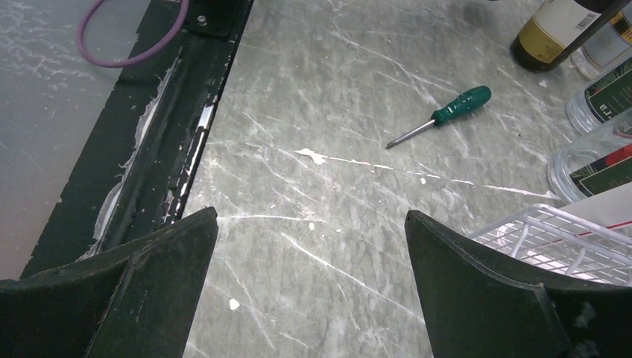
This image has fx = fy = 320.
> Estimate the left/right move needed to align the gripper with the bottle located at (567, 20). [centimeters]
right 30.8
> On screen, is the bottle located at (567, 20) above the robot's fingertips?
yes
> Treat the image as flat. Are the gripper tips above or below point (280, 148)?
below
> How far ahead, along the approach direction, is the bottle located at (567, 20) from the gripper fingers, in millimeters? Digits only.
323
